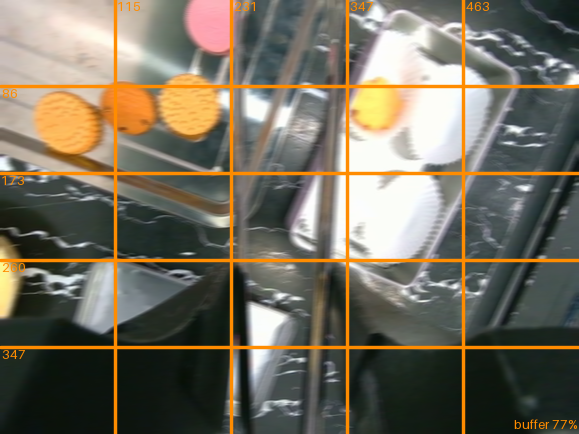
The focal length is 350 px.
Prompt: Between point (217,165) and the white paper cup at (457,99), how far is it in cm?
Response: 21.1

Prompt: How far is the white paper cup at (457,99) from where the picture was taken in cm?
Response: 29.3

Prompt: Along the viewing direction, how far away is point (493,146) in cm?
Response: 32.7

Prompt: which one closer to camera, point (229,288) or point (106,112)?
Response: point (229,288)

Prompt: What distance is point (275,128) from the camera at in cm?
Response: 29.7

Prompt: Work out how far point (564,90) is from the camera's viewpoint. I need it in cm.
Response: 32.3

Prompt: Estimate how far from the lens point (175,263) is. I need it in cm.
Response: 32.5

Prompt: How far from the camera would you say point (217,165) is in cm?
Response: 30.9

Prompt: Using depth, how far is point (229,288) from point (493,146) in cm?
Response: 31.1

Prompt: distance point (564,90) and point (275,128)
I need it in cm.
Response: 27.0

